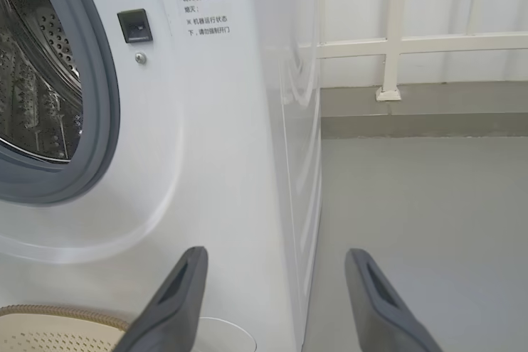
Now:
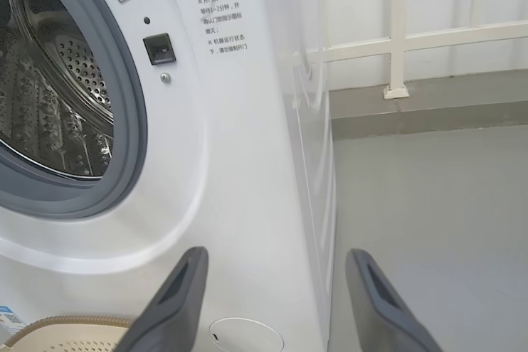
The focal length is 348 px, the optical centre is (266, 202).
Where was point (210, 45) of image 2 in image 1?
[190, 25]
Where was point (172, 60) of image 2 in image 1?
[148, 39]
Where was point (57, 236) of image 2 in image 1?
[22, 221]
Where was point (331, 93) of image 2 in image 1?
[323, 91]
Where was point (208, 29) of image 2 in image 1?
[187, 7]
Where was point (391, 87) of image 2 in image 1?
[384, 89]
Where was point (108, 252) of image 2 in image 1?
[75, 241]
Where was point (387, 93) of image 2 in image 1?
[379, 95]
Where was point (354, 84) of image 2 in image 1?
[346, 83]
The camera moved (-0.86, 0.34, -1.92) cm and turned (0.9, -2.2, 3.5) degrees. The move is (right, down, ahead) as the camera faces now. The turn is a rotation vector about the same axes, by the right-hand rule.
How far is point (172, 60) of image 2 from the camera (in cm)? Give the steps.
Match in image 1: (148, 39)
Lens distortion: small
Corrected for the turn = (148, 39) rotated by (-0.9, 2.2, -3.5) degrees = (154, 55)
Shift in x = 154 - 172 = -18 px
Pixels from centre = 154 - 266 = -112 px
Depth = (focal length · move right - pixels from centre · move ahead) / shift = (348 · (-0.86) - (-112) · (-1.92)) / (-18) = (-299.28 - 215.04) / (-18) = -514.32 / (-18) = 28.6 cm
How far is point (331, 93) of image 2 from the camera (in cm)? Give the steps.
Match in image 1: (323, 91)
Lens distortion: small
Corrected for the turn = (323, 91) rotated by (-0.9, 2.2, -3.5) degrees = (330, 93)
Shift in x = 330 - 331 = -1 px, too small to triangulate
Estimated depth ≈ 115.4 cm
